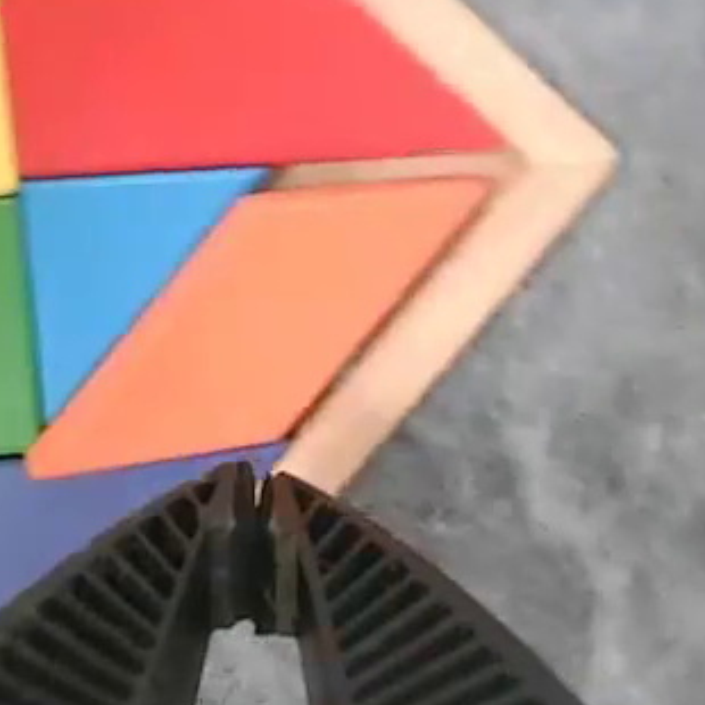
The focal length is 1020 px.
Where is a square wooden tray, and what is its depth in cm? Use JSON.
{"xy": [540, 158], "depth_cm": 15.0}
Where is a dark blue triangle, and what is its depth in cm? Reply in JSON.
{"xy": [17, 521], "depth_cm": 14.6}
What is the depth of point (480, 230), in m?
0.151
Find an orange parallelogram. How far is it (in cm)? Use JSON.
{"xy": [264, 314], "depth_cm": 14.8}
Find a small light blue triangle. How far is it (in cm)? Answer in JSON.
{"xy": [128, 258], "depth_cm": 14.4}
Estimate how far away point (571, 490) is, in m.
0.163
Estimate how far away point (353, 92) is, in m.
0.145
